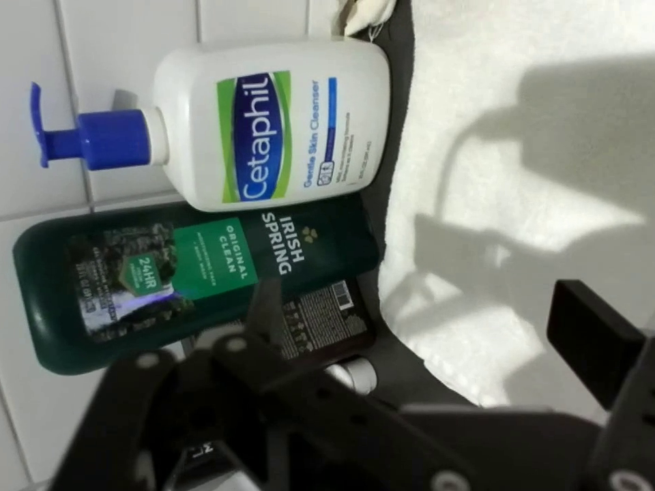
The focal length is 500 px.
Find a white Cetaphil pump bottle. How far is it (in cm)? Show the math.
Location: (262, 127)
Endpoints: (36, 135), (387, 120)
Apparent size = √((387 − 36)² + (135 − 120)²) = 351 px
Real size ≈ 20.0 cm
Distance = focal length × real size / apparent size = 500 × 20.0 / 351 = 28.5 cm
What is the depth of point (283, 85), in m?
0.282
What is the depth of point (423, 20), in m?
0.268
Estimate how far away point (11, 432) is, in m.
0.341
